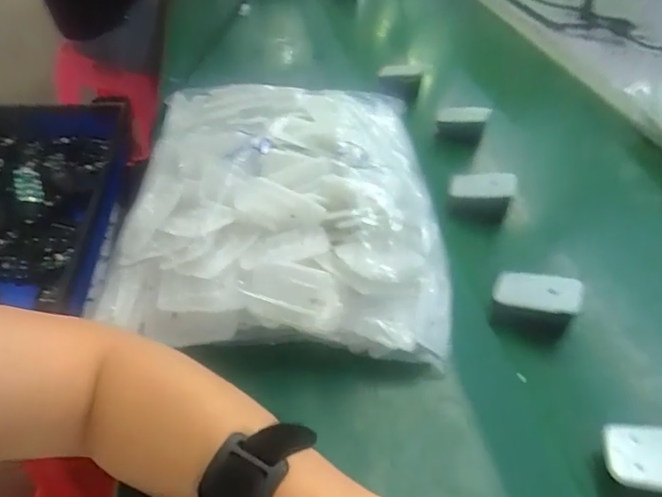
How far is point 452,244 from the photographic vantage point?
555 millimetres

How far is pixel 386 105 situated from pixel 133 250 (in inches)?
11.97

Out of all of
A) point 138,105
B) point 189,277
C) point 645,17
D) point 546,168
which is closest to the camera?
point 189,277

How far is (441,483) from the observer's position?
33.1 cm

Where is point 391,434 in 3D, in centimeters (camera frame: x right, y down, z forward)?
(4.2, 13.0, 35.2)

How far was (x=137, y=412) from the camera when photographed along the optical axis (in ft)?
0.841

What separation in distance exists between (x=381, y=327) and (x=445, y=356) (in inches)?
2.47

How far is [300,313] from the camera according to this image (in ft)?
1.200

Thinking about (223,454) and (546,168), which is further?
(546,168)

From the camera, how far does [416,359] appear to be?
391 millimetres

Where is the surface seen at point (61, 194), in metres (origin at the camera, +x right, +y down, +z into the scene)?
(-0.396, -0.080, 0.742)

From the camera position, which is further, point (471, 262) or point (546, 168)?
point (546, 168)

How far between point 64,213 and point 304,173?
47.4cm

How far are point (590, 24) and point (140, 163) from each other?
828mm

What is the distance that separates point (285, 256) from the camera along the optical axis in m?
0.375

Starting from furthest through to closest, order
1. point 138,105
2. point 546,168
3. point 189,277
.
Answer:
point 138,105 → point 546,168 → point 189,277

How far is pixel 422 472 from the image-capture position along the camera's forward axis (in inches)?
13.10

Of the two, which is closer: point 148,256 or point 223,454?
point 223,454

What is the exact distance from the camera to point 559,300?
416 mm

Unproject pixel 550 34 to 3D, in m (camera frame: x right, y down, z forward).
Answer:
(0.409, -0.400, 0.942)

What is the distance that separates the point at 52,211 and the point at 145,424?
22.86 inches

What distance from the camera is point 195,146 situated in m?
0.445

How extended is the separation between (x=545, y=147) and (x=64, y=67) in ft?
4.170
